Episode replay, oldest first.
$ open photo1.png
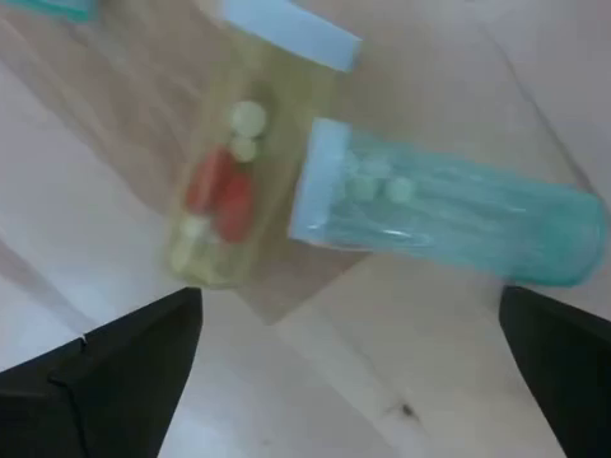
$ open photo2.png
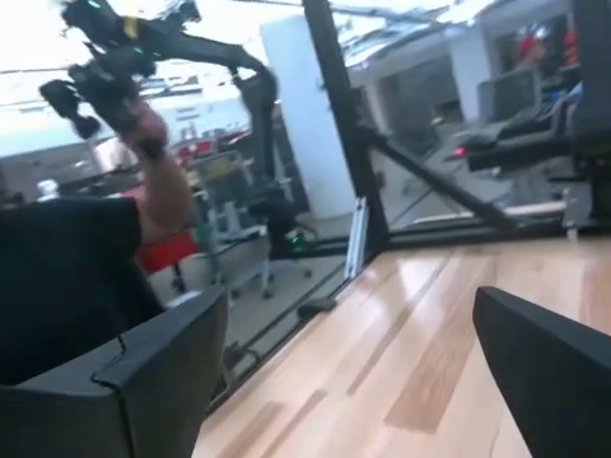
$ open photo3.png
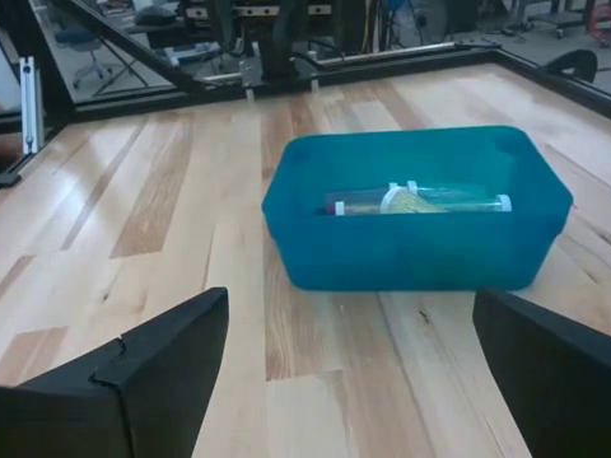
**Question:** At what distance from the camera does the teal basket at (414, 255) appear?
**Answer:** 25.7 cm

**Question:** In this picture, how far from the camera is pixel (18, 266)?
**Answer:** 36.4 cm

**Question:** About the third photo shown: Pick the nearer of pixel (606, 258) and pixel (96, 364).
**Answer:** pixel (96, 364)

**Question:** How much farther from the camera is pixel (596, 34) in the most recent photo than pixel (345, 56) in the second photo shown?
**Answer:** 230.0 cm

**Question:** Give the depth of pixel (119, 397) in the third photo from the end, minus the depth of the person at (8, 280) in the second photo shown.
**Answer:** -45.6 cm

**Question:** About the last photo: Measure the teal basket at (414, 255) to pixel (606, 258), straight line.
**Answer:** 14.5 cm

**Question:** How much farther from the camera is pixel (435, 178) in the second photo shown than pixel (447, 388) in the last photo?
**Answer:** 45.4 cm

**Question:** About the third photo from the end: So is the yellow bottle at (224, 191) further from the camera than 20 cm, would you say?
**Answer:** nope

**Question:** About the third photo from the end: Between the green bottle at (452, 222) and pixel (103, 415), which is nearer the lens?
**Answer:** pixel (103, 415)

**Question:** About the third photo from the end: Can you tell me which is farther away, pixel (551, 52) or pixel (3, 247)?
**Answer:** pixel (3, 247)

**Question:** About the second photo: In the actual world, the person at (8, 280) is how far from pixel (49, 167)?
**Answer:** 307.4 cm

